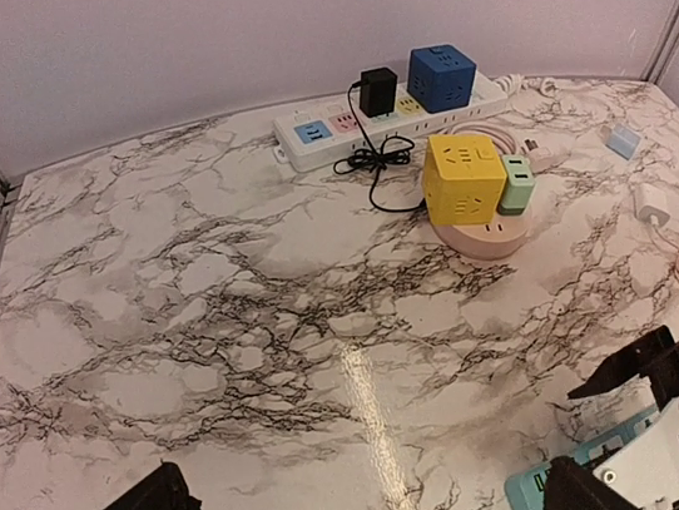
Distance from camera to the surface at (14, 227): does it exceed 640 mm?

no

Distance from camera to the white power strip at (318, 137): does it exceed 600 mm?

no

Distance from camera to the yellow cube at (466, 174): does it exceed 200 mm?

yes

Distance from camera to the black adapter at (378, 90): does it exceed 200 mm?

yes

Distance from camera to the blue cube at (442, 77): does it exceed 910 mm?

no

Distance from camera to the small blue block at (620, 140): does it exceed 200 mm?

yes

The white charger at (652, 203) vs the surface at (327, 52): is the first one nearer the camera?

yes

Give the depth of the green adapter at (516, 187) relative to the camera. In mm, please. A rough figure will do. Just the number.

348

